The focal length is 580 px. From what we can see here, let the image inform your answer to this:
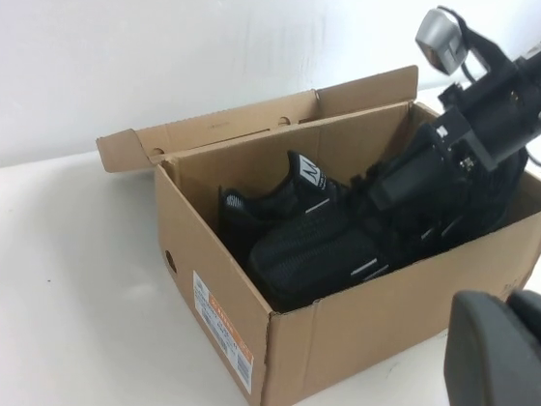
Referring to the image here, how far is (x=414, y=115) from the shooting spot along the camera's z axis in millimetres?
679

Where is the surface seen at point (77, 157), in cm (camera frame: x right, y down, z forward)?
(-24.8, -5.9, 76.1)

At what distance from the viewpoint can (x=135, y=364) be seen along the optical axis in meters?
0.51

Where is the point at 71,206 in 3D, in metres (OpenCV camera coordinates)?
(-0.229, 0.004, 0.678)

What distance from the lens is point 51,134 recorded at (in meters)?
0.75

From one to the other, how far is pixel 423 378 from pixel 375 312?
0.10 meters

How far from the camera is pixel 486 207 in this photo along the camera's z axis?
551 mm

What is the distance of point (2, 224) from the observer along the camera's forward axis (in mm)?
644

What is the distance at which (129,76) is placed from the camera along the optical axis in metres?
0.75

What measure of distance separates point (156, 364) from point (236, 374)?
7.4 cm

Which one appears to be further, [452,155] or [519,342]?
[452,155]

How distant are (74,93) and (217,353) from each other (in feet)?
1.27

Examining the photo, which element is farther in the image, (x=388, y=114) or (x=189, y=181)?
(x=388, y=114)

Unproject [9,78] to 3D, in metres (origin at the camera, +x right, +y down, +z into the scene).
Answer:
(-0.298, -0.142, 0.680)

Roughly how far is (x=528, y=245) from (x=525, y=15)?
619 mm

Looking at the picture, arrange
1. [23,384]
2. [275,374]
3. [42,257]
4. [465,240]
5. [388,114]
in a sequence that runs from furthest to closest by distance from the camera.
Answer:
[388,114] > [42,257] > [465,240] > [23,384] > [275,374]

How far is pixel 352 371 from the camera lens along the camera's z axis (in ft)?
1.68

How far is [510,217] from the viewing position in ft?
1.94

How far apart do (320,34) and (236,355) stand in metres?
0.52

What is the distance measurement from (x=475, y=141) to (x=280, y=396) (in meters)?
0.25

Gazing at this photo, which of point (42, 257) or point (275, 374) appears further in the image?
point (42, 257)

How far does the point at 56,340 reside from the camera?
525 millimetres

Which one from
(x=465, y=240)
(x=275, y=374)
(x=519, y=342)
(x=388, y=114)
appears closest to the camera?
(x=519, y=342)
